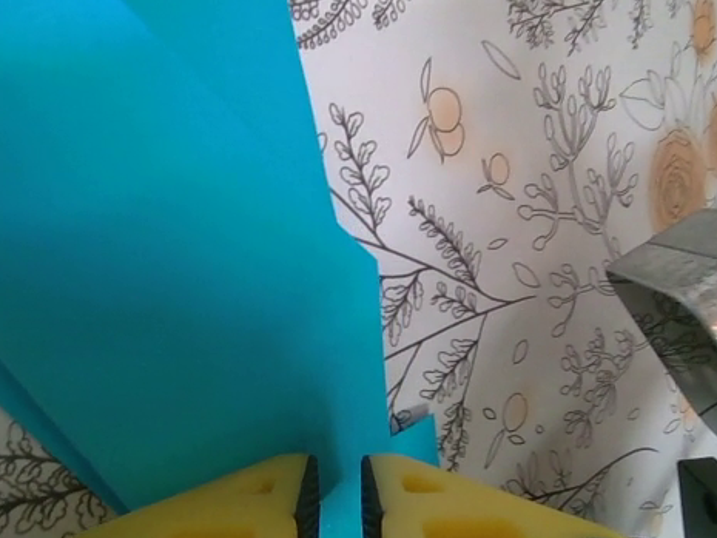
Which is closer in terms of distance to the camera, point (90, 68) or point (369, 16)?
point (90, 68)

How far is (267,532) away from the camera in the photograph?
67 millimetres

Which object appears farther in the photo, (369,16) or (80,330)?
(369,16)

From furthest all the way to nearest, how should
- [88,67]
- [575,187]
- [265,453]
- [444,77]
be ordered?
[575,187], [444,77], [265,453], [88,67]

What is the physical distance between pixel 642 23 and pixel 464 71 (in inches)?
3.10

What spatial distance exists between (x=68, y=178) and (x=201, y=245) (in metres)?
0.019

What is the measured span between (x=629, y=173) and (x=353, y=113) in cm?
9.9

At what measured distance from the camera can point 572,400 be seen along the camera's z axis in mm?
155

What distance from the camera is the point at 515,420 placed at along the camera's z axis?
13.9cm

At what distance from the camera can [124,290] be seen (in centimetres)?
7.5

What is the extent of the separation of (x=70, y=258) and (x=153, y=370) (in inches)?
0.73

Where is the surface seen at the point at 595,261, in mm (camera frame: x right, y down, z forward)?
(61, -2, 158)

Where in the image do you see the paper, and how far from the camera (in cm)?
(108, 198), 7.3 cm

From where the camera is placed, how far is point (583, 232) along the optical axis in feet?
0.503

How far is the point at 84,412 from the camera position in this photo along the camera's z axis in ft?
0.246

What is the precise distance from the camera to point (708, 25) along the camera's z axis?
7.74 inches

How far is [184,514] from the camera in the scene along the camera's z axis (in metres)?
0.071

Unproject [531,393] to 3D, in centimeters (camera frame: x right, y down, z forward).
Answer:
(4.0, 2.9, 14.3)
